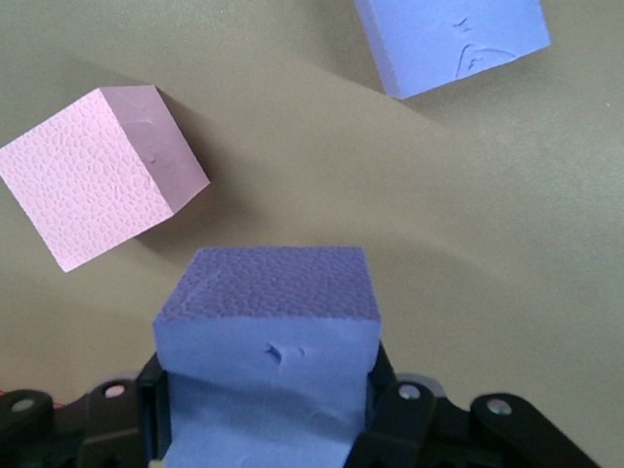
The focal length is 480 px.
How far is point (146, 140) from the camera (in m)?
0.21
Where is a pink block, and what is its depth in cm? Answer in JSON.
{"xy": [108, 167], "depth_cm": 20.1}
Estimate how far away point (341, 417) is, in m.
0.13
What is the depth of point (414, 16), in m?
0.18
